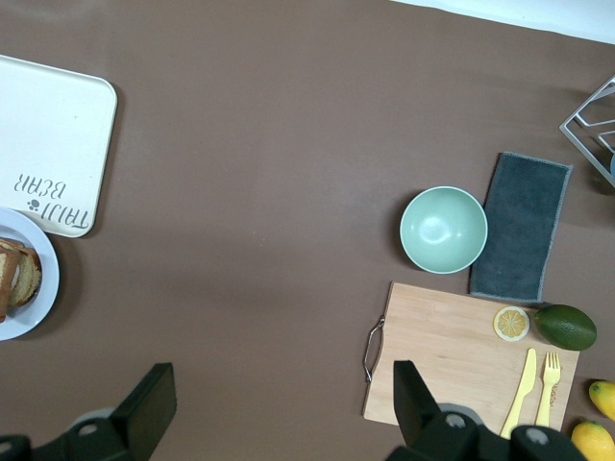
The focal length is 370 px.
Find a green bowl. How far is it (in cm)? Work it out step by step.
Location: (443, 230)
Endpoints: (444, 186), (444, 273)
Span in the image = 273 - 186 = 87 px
Actual span ~ 13.3 cm
Depth = focal length * actual span / span in the image = 370 * 13.3 / 87 = 56.6 cm
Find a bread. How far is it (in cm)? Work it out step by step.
Location: (29, 279)
Endpoints: (18, 242), (26, 302)
Span in the image = sqrt((26 - 18)**2 + (302 - 242)**2) = 61 px
Actual span ~ 9.9 cm
Depth = focal length * actual span / span in the image = 370 * 9.9 / 61 = 60.0 cm
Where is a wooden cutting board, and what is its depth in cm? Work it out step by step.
Location: (438, 330)
Endpoints: (381, 350), (570, 387)
Span in the image = sqrt((570 - 381)**2 + (387 - 350)**2) = 193 px
Actual span ~ 32.3 cm
Depth = focal length * actual span / span in the image = 370 * 32.3 / 193 = 61.9 cm
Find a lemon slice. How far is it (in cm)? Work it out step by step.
Location: (511, 322)
Endpoints: (493, 324), (528, 324)
Span in the image = 528 - 493 = 35 px
Actual span ~ 5.8 cm
Depth = focal length * actual span / span in the image = 370 * 5.8 / 35 = 61.3 cm
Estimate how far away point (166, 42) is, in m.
0.599
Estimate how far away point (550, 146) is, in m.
0.603
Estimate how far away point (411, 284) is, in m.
0.616
